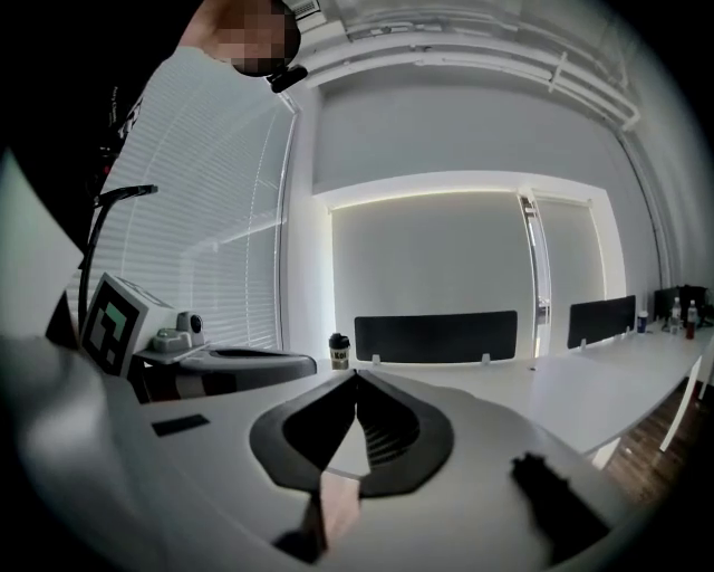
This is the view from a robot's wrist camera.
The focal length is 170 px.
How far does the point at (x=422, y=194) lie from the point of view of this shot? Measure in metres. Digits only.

0.950

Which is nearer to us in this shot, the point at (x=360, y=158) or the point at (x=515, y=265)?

point at (x=515, y=265)

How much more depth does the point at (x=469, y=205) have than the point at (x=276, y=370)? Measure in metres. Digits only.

0.765

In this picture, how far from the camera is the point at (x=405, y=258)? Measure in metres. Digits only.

0.971

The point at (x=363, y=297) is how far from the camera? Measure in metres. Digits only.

1.036

